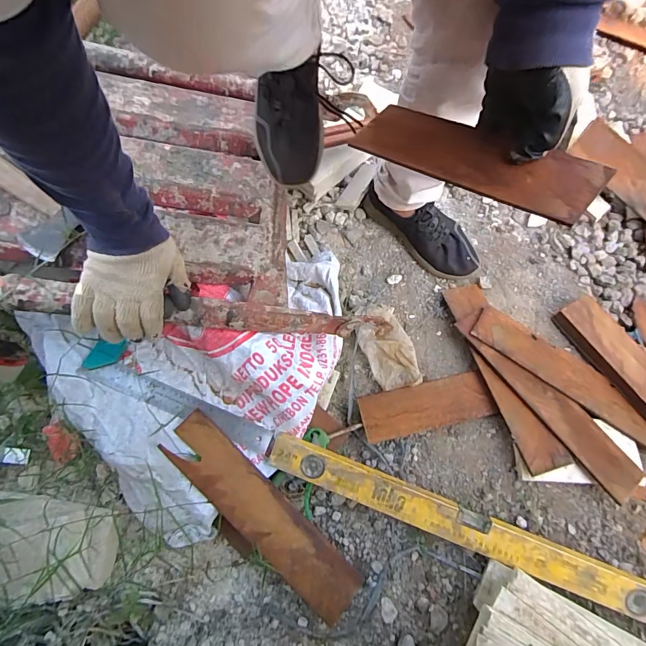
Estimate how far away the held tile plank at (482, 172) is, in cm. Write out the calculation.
Edges: (367, 125), (595, 198)
Real span ≈ 24.0 cm
Span in the image = √((595 − 367)² + (198 − 125)²) = 239 px
Focal length ≈ 400 px
Depth = focal length × real span / span in the image = 400 × 24.0 / 239 = 40.2 cm
